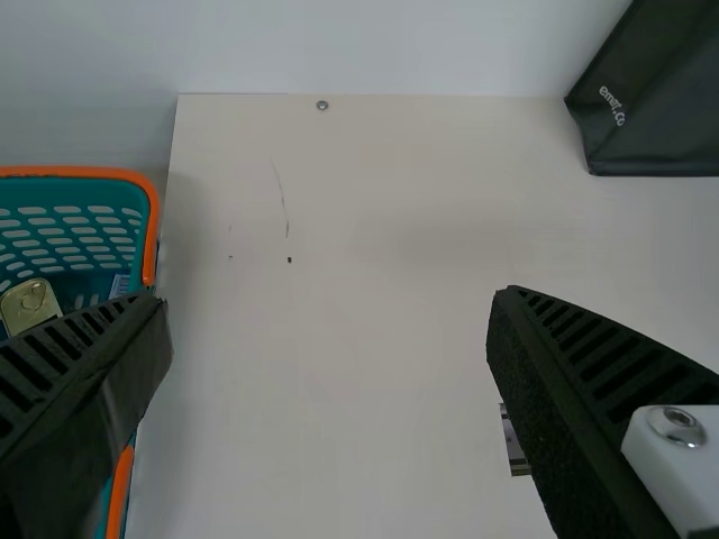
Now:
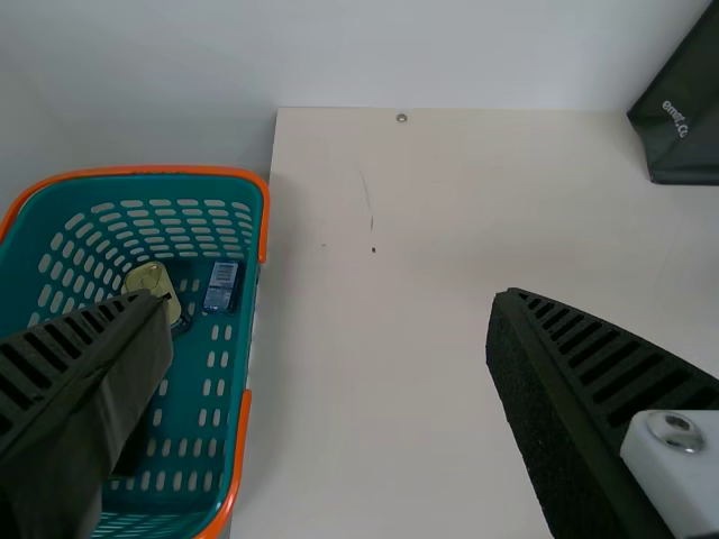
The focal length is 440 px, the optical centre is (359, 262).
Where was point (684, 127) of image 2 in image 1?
[621, 115]
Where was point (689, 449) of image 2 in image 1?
on the gripper
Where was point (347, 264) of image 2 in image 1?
[258, 277]
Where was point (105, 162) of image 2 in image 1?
out of view
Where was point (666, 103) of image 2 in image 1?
[603, 89]
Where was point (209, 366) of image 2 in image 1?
hidden
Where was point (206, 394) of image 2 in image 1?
hidden
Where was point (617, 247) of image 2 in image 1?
[555, 246]
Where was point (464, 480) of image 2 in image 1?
[392, 523]
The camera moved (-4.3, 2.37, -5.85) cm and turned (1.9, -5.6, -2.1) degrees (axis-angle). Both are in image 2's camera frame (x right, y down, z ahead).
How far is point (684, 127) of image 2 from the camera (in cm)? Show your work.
Same point in image 1: (621, 115)
Lens distortion: small
With the camera's turn undone = (621, 115) rotated by (-1.9, 5.6, 2.1) degrees = (685, 133)
Disparity in y = 133 − 127 = 6 px, too small to triangulate
Estimated depth ≈ 50.8 cm
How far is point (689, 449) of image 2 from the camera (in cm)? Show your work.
Same point in image 1: it moves with the camera, so can't triangulate
Estimated depth ≈ 5.9 cm
